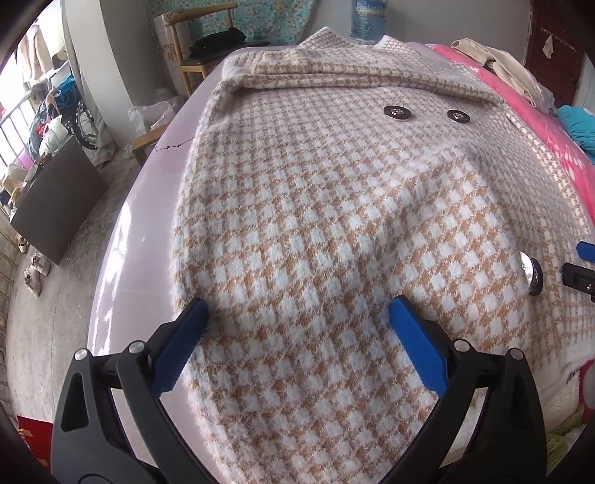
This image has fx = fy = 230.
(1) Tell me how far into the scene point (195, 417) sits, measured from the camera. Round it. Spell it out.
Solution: Eight centimetres.
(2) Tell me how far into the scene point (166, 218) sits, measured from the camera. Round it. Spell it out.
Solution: Fourteen centimetres.
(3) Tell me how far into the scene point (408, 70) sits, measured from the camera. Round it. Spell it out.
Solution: Nineteen centimetres.
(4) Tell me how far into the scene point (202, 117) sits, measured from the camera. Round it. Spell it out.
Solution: Eighteen centimetres.
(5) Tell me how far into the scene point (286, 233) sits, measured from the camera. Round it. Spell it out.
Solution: Eleven centimetres.
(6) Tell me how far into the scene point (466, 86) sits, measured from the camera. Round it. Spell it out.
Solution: Nineteen centimetres.
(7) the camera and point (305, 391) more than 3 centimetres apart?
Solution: Yep.
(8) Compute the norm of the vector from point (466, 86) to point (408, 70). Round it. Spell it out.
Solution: Ten centimetres.
